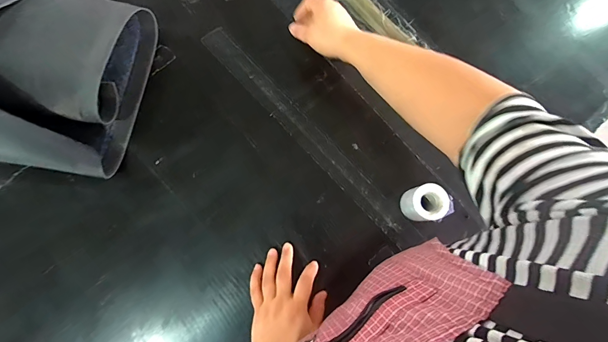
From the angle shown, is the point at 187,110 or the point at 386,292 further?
the point at 187,110

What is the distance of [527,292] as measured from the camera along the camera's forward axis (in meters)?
0.237

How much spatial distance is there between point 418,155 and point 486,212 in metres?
0.227

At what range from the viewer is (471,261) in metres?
0.299

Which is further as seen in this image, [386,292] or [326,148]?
[326,148]

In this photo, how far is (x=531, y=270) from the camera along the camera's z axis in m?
0.241

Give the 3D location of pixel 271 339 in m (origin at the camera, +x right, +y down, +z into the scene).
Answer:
(-0.047, 0.239, 0.473)

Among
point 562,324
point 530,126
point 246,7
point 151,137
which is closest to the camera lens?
point 562,324

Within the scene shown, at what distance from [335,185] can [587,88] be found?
494 mm

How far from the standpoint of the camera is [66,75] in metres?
0.485

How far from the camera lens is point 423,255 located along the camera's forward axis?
0.361 m

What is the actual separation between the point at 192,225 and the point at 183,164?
0.343 feet

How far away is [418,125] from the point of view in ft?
1.478

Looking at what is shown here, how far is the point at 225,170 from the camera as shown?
0.561 m

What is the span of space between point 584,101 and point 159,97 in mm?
761

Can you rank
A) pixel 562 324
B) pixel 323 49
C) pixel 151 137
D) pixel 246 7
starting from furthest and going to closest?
pixel 246 7, pixel 151 137, pixel 323 49, pixel 562 324

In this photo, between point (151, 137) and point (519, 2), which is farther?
point (519, 2)

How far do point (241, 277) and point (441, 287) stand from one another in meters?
0.331

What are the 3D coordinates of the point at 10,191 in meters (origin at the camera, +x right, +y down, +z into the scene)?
(-0.483, 0.033, 0.544)

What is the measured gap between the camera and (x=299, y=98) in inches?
22.96

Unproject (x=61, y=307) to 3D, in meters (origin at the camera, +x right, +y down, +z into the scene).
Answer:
(-0.383, 0.215, 0.524)

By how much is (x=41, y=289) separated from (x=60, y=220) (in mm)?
109

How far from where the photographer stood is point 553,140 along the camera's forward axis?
0.304m
